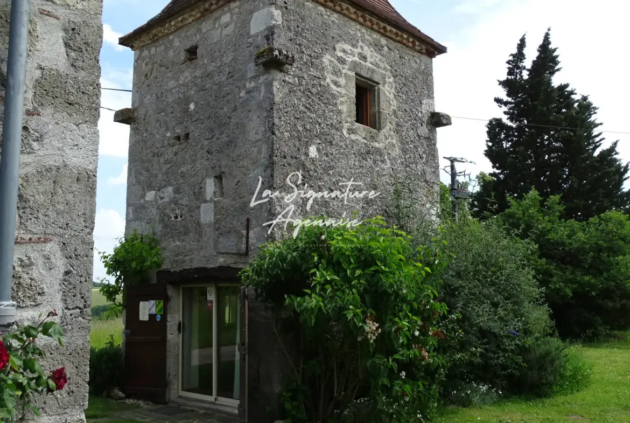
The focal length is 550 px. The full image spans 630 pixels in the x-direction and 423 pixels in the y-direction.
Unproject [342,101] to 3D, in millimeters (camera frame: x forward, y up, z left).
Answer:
(7453, 1502, -377)

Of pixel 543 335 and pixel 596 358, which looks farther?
pixel 596 358

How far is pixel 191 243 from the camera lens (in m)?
7.43

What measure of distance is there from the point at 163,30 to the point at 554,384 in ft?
24.7

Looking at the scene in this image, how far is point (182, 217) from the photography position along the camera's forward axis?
7.59m

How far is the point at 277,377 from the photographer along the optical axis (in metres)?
6.18

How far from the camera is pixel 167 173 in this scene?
7910 mm

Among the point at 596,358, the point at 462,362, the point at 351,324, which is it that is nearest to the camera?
the point at 351,324

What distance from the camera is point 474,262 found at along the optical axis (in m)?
7.46

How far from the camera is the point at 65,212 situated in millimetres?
2088

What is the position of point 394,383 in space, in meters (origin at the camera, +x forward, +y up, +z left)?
(5.45, -1.71, -0.80)

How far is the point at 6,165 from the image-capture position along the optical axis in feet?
6.18

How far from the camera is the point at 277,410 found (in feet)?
19.9

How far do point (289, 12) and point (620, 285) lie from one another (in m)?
10.4

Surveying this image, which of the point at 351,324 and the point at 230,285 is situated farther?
the point at 230,285

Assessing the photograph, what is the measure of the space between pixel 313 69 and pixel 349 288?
3128 mm

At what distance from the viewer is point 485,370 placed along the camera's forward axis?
23.9 feet

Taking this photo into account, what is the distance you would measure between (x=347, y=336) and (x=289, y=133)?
2569mm

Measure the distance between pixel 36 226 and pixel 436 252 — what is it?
4.82 m

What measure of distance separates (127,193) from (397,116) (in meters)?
4.33

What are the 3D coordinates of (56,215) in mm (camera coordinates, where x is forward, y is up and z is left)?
(2062, -14, 974)

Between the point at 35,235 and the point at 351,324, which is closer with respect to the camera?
the point at 35,235

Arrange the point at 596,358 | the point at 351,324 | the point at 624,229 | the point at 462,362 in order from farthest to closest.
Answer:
1. the point at 624,229
2. the point at 596,358
3. the point at 462,362
4. the point at 351,324
